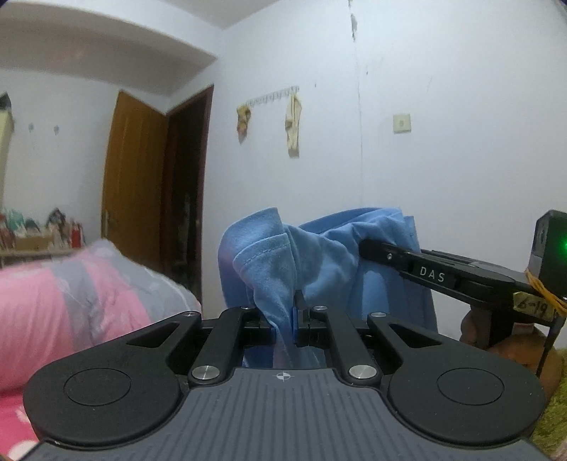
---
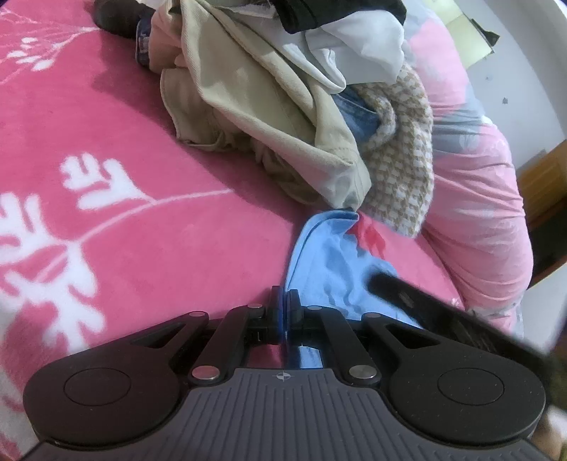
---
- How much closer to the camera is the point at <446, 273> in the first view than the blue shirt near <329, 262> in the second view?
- 0.062 metres
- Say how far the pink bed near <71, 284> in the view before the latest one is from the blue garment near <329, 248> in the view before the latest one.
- 0.693 metres
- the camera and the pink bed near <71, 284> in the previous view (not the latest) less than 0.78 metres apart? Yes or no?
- Yes
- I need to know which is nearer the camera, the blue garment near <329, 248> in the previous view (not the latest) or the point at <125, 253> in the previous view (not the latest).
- The blue garment near <329, 248> in the previous view (not the latest)
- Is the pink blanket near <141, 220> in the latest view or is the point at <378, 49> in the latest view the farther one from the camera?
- The point at <378, 49> in the latest view
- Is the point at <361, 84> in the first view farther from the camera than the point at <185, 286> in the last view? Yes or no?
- Yes
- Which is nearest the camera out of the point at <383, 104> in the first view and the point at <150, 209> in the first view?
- The point at <383, 104> in the first view
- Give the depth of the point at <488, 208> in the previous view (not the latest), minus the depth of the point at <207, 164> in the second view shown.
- 0.637 metres
